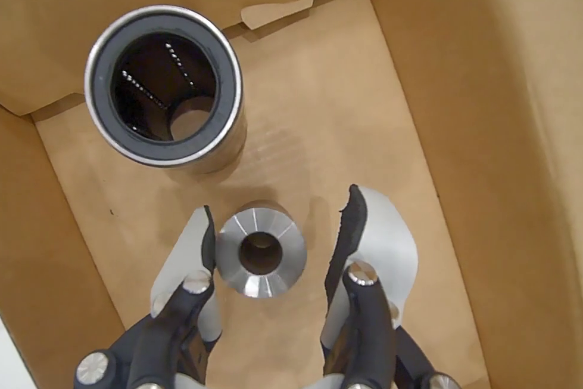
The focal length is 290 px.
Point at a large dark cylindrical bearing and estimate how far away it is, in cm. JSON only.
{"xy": [162, 73], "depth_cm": 11.3}
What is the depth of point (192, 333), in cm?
8.0
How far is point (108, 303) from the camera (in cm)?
16.5
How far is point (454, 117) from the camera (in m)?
0.12
